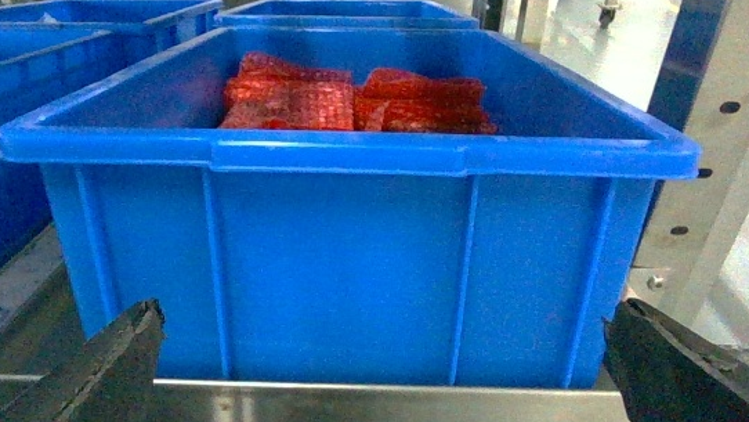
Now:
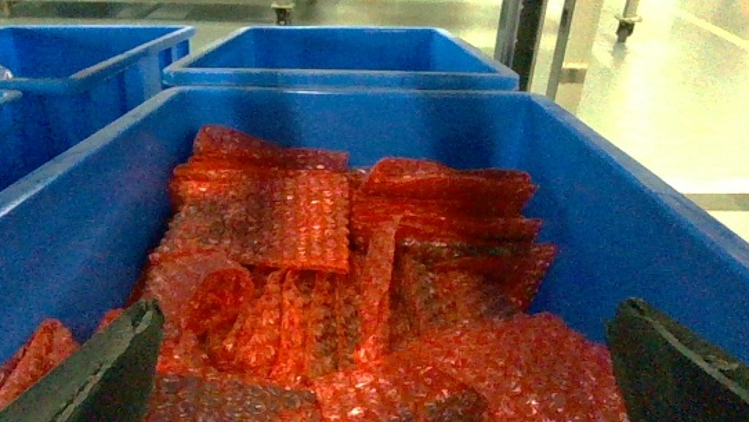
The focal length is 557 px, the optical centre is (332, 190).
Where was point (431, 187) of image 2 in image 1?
[411, 88]
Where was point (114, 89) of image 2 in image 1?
[168, 37]
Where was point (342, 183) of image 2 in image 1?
[347, 87]
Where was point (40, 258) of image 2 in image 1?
[165, 100]
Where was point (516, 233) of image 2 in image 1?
[470, 118]
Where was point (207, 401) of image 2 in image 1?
hidden
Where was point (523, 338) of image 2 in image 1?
hidden
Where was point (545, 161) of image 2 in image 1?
[491, 71]
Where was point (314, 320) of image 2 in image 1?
hidden
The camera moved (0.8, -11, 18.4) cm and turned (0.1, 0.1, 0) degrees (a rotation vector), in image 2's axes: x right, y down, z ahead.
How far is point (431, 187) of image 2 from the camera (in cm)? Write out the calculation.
In image 1: (411, 88)
Lens distortion: small
Corrected for the turn = (411, 88) rotated by (-0.1, -0.1, 0) degrees = (410, 89)
Shift in y = 89 − 187 = -98 px
Pixels from centre = 89 − 190 = -101 px
Depth = (focal length × move down − pixels from centre × move ahead) / shift = (557 × (-11) − (-101) × 18.4) / (-98) = (-6127 − (-1858.4)) / (-98) = -4268.6 / (-98) = 43.6 cm
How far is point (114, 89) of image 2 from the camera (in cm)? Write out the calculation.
In image 1: (168, 37)
Lens distortion: small
Corrected for the turn = (168, 37) rotated by (-0.1, -0.1, 0) degrees = (167, 38)
Shift in x = 167 − 114 = 53 px
Pixels from centre = 167 − 332 = -165 px
Depth = (focal length × move right − pixels from centre × move ahead) / shift = (557 × 0.8 − (-165) × 18.4) / 53 = (445.6 − (-3036)) / 53 = 3481.6 / 53 = 65.7 cm
